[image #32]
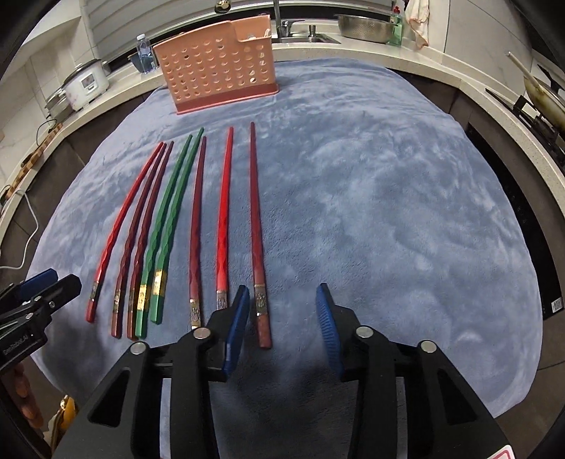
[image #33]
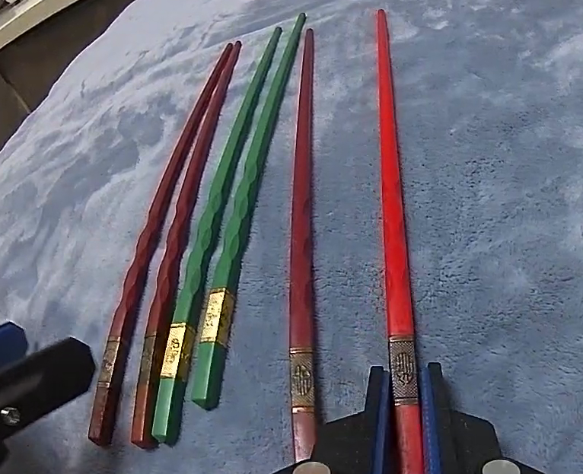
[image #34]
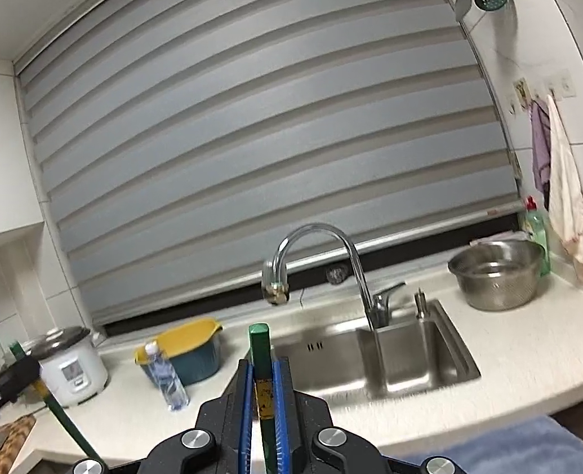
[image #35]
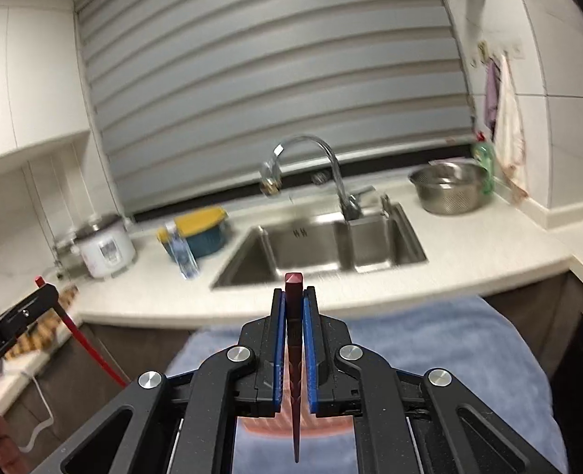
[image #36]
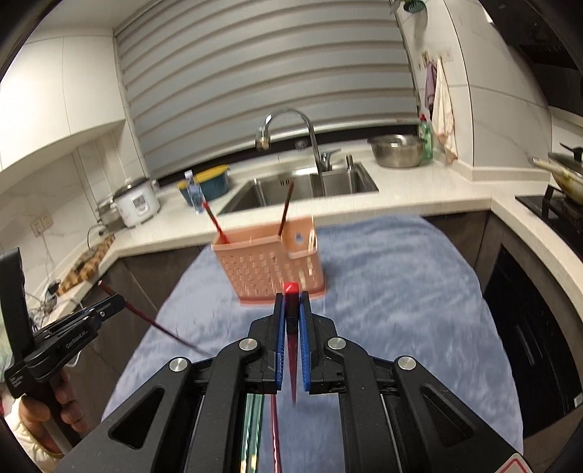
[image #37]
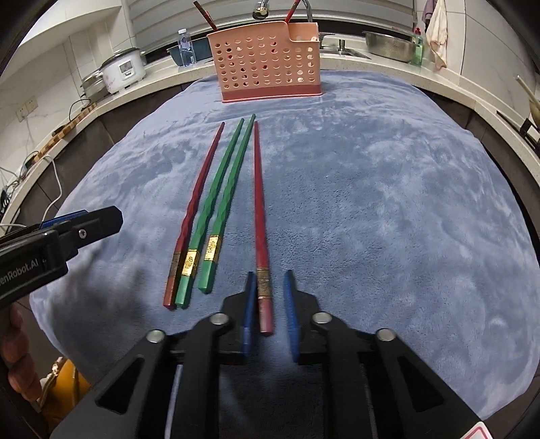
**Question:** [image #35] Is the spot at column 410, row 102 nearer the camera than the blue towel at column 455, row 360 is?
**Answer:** no

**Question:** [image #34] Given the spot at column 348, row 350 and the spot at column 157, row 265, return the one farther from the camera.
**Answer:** the spot at column 157, row 265

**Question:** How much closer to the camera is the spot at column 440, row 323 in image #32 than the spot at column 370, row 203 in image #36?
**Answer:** 20.0 inches

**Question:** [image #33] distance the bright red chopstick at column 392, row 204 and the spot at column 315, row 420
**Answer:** 3.0 inches

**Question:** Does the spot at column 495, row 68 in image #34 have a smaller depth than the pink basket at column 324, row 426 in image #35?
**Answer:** no

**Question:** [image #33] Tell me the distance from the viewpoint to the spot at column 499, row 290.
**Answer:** 4.9 inches

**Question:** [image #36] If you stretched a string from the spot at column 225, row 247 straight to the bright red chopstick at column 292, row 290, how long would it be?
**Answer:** 11.7 inches

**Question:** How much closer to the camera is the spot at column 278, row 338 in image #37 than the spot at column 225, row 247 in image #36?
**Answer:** 11.0 inches

